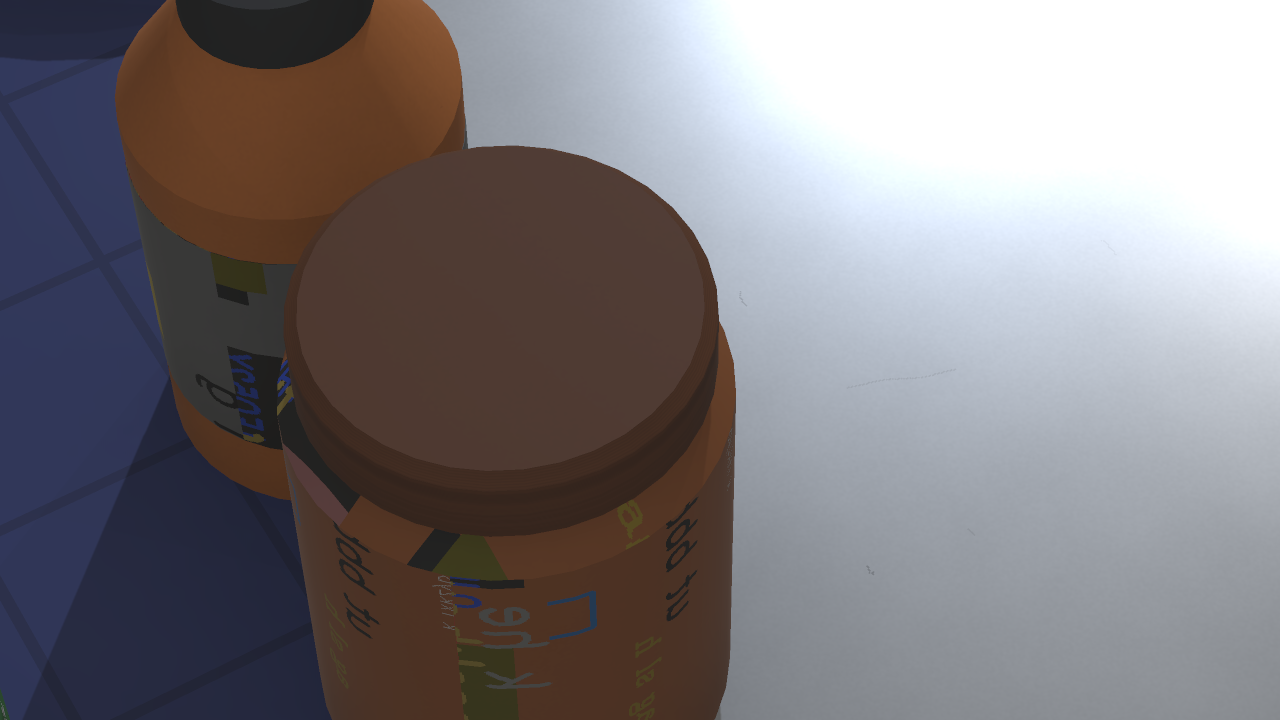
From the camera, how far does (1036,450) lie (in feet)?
1.876

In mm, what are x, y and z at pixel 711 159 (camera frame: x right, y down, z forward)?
(13, -37, 611)

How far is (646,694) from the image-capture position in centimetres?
50.1

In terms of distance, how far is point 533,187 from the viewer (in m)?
0.479

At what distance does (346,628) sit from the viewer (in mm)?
493

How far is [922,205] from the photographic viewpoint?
60.4 centimetres

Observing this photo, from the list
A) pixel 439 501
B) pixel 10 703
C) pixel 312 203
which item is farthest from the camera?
pixel 10 703

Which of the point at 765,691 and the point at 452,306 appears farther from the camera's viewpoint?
the point at 765,691

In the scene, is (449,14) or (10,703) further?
(449,14)

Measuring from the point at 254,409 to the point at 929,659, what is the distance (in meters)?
0.118

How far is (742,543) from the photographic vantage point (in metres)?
0.561

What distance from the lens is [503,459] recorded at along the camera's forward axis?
0.451 m

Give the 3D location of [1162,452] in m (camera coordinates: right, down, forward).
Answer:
(0.089, 0.016, 0.571)

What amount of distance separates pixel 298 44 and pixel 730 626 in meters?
0.117

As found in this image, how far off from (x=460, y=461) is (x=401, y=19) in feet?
0.296

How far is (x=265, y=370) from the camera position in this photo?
537 millimetres

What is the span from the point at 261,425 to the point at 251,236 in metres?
0.051

